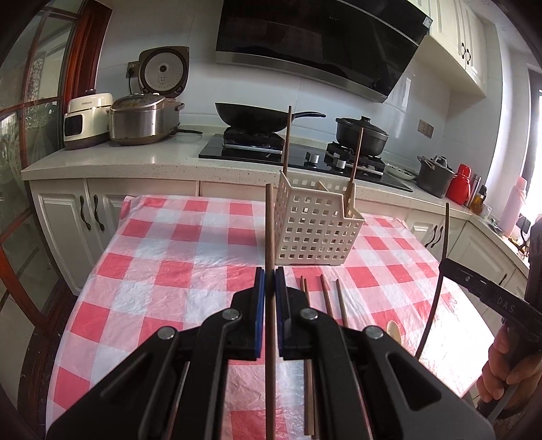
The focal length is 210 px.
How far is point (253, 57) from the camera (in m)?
0.712
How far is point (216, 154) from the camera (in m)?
0.545
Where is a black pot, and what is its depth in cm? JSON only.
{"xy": [375, 142], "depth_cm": 71.1}
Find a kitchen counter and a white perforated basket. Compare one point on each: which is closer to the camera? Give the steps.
Kitchen counter: pixel (102, 162), depth ≈ 43.0 cm
White perforated basket: pixel (315, 234), depth ≈ 33.3 cm
Compare the depths: 33.3 < 43.0
Answer: white perforated basket
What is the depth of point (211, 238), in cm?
39.3
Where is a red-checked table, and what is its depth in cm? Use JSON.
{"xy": [163, 271], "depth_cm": 29.6}
